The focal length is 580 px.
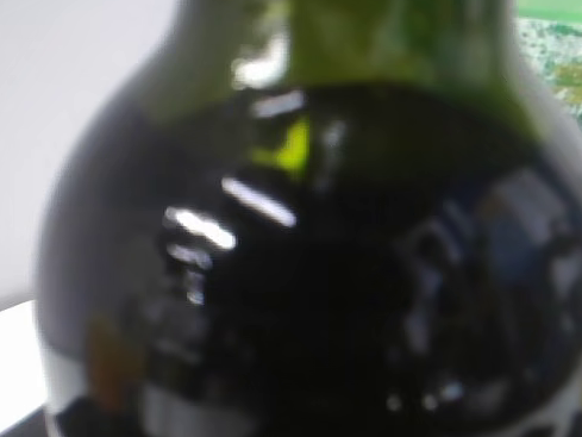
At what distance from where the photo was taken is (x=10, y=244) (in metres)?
0.241

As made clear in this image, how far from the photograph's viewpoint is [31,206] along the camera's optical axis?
0.245 meters

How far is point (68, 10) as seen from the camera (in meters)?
0.242

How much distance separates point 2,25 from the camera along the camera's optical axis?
0.225m

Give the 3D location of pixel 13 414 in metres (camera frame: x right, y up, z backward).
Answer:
(-0.077, -0.054, -0.164)

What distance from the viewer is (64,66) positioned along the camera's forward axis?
24.5 cm

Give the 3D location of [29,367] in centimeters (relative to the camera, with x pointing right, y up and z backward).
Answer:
(-8.0, -4.5, -18.0)

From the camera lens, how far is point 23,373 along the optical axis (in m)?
0.177

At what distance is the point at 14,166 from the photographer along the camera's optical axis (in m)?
0.237

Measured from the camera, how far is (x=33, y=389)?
6.74 inches

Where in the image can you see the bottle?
[326, 307]
